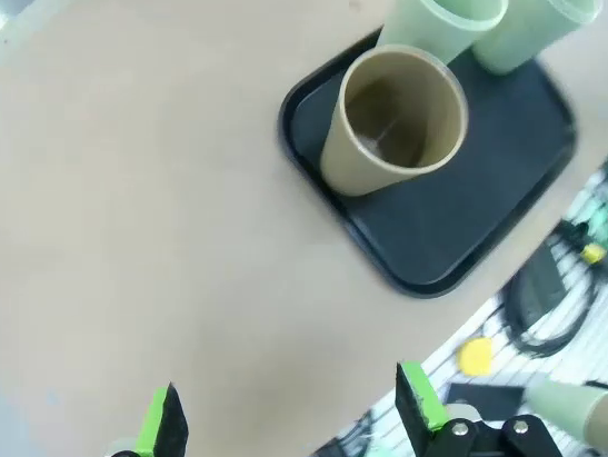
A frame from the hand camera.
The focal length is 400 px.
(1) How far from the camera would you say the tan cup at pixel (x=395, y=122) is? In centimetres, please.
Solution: 36.2 centimetres
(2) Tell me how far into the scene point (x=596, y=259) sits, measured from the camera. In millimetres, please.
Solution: 551 millimetres
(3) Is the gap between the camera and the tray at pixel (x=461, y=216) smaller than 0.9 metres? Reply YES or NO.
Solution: YES
